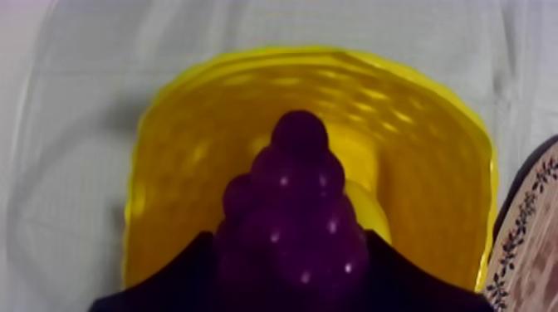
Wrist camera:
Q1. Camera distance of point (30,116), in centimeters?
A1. 30.2 centimeters

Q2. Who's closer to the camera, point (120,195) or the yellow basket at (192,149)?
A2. the yellow basket at (192,149)

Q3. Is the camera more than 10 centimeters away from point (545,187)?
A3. yes

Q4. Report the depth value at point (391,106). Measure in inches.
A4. 7.8 inches

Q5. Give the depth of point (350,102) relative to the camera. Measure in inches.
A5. 8.3 inches

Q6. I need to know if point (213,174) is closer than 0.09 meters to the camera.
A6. no

